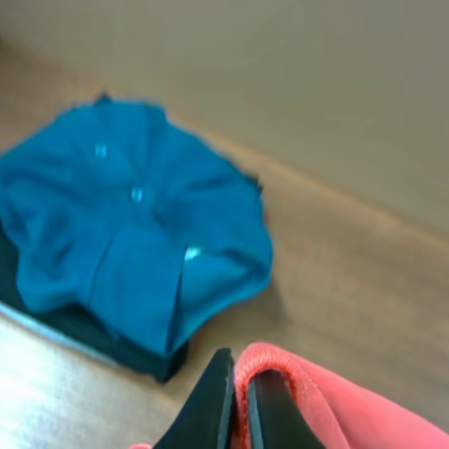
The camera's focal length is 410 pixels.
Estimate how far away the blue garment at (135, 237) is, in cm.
42.6
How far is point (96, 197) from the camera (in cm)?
39.8
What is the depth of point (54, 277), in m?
0.346
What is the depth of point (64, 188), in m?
0.396
